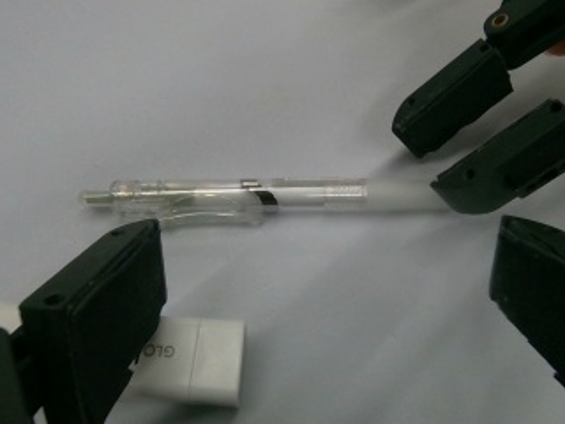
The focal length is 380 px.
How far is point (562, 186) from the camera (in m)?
0.150
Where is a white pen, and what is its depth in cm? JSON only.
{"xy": [188, 202], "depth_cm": 13.5}
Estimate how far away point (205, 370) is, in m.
0.093
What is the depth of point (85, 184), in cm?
14.0
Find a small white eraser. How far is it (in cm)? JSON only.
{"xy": [188, 366], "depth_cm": 9.4}
